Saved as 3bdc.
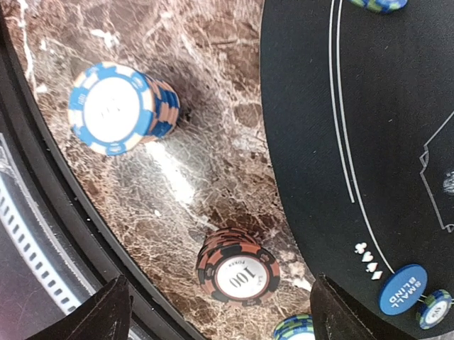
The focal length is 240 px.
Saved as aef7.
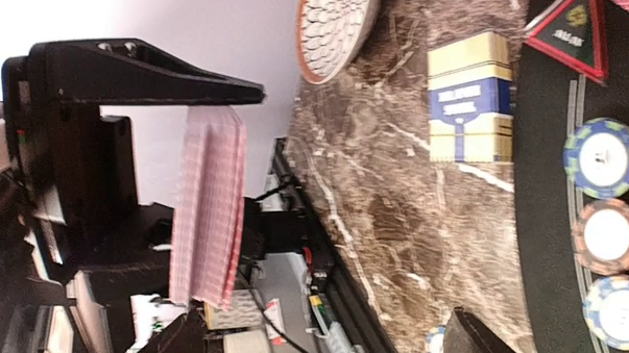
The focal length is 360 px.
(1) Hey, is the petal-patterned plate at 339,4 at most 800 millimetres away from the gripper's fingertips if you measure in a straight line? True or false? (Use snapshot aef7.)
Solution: True
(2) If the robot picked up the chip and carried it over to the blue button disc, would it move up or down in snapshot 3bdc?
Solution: Down
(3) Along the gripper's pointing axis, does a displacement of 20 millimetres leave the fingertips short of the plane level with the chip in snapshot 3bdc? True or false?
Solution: True
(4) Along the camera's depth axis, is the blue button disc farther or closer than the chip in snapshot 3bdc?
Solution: Farther
